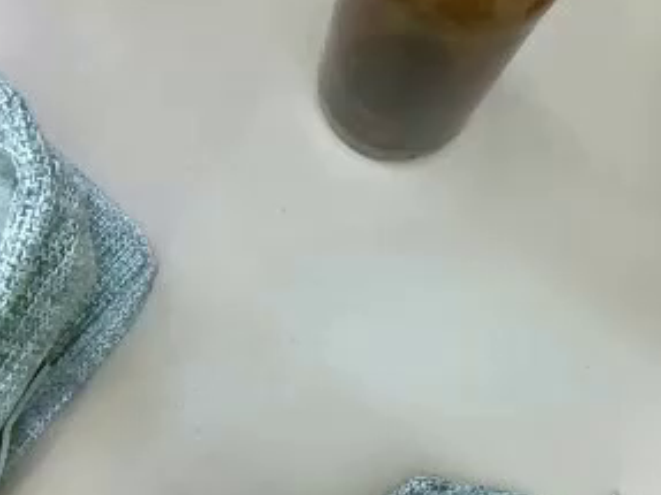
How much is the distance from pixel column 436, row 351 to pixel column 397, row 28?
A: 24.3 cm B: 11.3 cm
B
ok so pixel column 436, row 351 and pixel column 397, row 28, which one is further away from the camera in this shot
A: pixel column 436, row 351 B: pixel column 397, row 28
A
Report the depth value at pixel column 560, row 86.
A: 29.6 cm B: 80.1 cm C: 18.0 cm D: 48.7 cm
A
